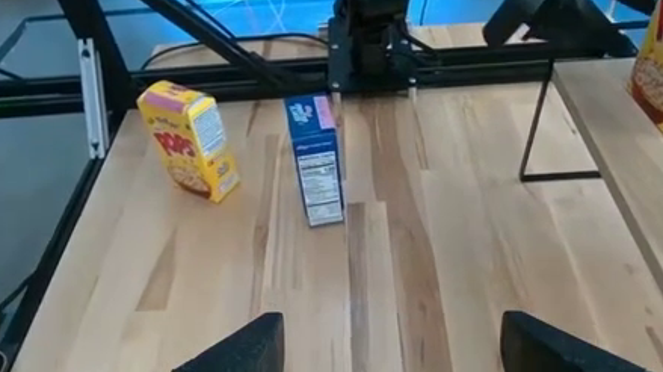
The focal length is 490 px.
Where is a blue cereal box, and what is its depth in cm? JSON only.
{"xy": [307, 108], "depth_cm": 47.9}
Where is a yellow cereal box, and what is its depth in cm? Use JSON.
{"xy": [180, 111], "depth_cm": 48.7}
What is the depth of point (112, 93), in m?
0.68
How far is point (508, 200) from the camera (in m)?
0.55
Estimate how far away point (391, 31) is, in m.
0.68
